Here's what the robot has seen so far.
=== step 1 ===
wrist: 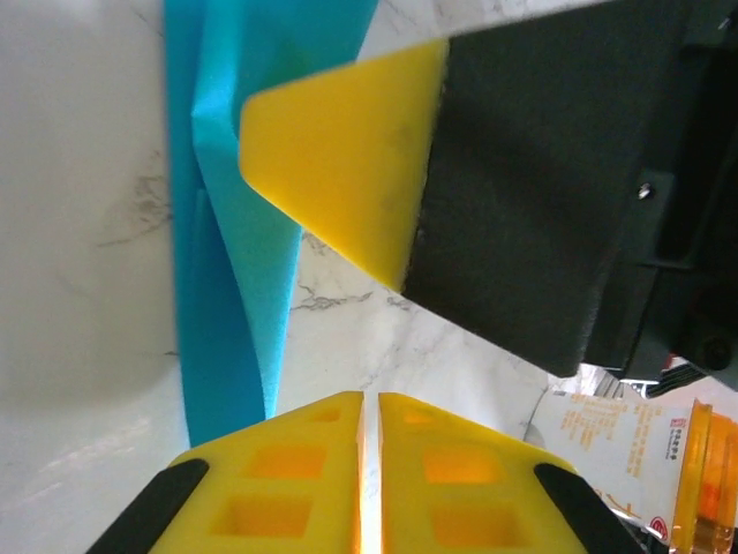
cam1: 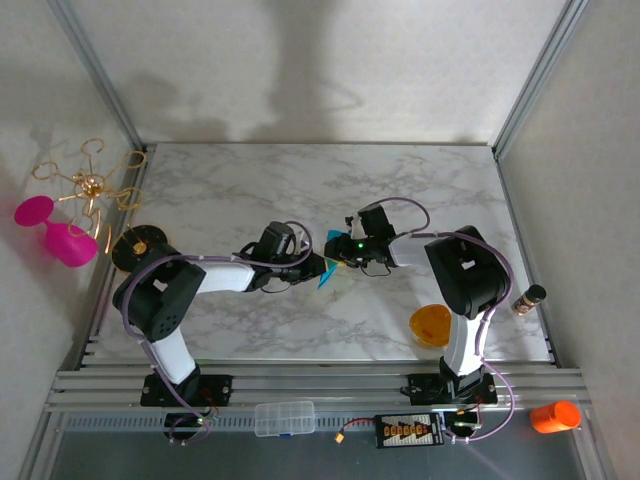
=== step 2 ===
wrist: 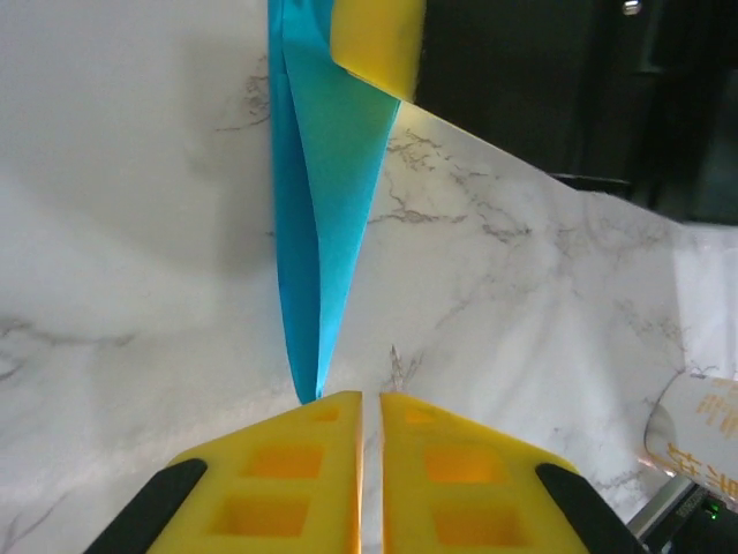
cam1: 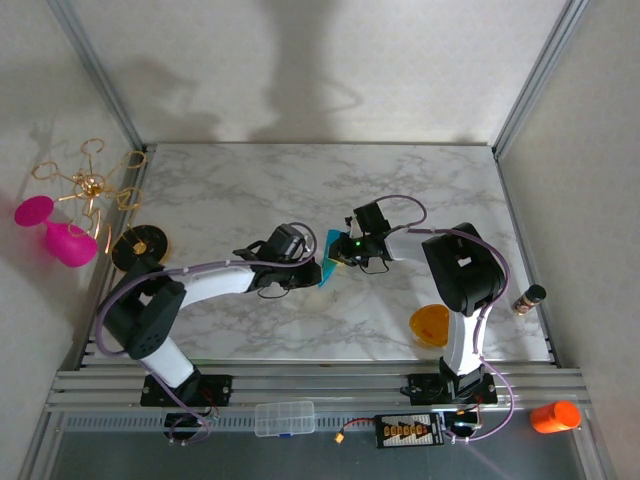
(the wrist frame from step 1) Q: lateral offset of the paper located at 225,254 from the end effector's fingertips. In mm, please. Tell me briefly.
Around 35 mm to the left.
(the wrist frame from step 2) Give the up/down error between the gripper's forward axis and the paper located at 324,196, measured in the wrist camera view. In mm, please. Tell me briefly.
32 mm up.
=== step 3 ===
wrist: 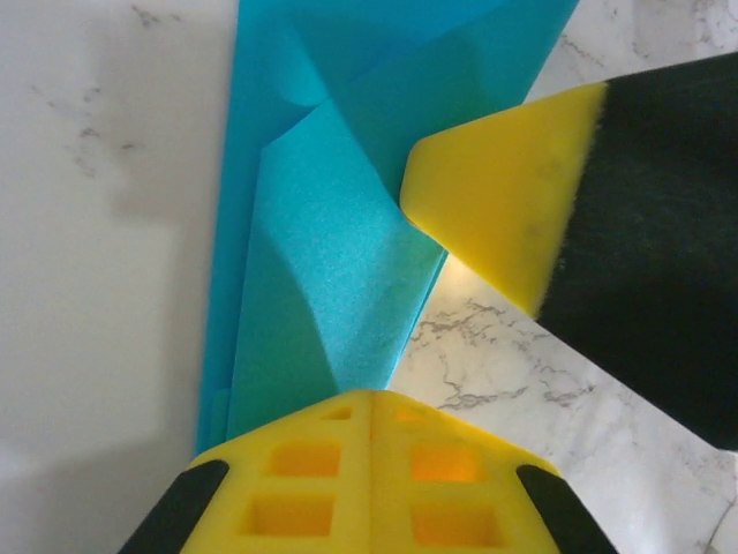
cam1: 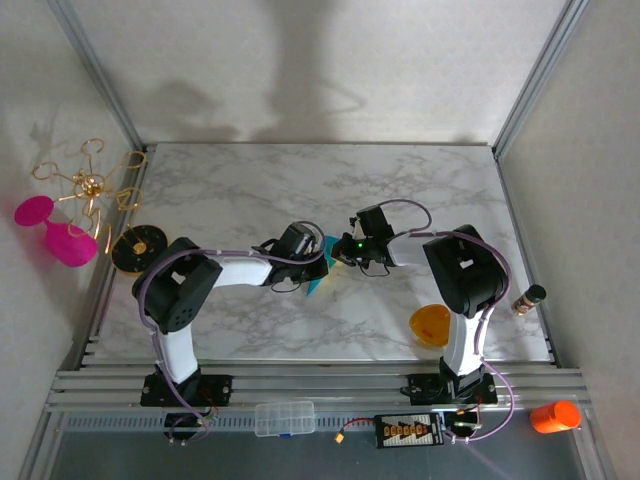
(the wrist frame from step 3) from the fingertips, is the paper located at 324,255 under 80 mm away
Yes
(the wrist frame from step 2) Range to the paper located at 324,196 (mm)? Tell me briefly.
It's about 118 mm away.
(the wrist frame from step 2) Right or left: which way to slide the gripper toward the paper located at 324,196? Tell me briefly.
The paper located at 324,196? left.
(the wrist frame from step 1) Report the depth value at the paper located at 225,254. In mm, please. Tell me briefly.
108 mm, roughly.
